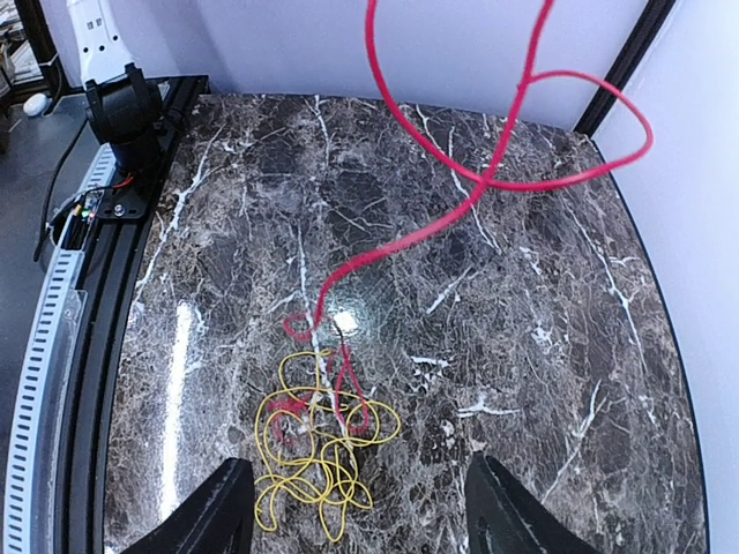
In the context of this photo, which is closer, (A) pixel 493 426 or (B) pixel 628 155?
(A) pixel 493 426

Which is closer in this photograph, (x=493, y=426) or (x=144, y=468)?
(x=144, y=468)

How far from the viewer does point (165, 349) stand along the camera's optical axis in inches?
14.15

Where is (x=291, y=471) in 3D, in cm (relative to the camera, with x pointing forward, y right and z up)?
(32.2, -6.0, -17.3)

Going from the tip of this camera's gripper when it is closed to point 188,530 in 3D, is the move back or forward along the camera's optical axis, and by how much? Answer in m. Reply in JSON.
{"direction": "back", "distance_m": 0.033}

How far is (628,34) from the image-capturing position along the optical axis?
48.8cm

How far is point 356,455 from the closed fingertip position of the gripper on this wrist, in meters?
0.27

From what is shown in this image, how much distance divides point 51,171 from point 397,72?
572 mm

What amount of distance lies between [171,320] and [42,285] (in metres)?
0.19

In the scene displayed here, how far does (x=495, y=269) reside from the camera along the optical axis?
0.46 m

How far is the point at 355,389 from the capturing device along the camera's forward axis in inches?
14.48

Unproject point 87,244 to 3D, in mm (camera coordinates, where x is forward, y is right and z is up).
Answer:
(400, -328, 41)

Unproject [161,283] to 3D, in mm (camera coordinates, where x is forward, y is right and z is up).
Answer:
(392, -214, -6)

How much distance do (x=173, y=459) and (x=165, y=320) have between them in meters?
0.14

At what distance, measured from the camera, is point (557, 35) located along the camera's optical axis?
1.697ft

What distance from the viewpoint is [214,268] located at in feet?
1.35

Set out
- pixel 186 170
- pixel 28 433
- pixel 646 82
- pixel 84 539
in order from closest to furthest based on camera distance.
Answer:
pixel 84 539 < pixel 28 433 < pixel 186 170 < pixel 646 82

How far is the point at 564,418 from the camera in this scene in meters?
0.37

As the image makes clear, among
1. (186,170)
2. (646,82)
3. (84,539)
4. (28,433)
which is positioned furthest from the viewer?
(646,82)

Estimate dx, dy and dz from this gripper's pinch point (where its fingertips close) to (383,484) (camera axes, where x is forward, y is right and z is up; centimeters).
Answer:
(23.3, 2.3, -13.5)

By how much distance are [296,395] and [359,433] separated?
6.9 cm

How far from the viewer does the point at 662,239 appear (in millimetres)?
503

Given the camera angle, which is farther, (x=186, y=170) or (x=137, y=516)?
(x=186, y=170)

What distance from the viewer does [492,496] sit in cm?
7.8

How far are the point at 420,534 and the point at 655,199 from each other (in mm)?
602

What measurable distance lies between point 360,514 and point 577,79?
29.82 inches

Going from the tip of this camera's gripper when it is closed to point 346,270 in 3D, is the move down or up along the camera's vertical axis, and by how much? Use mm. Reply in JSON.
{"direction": "up", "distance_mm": 60}
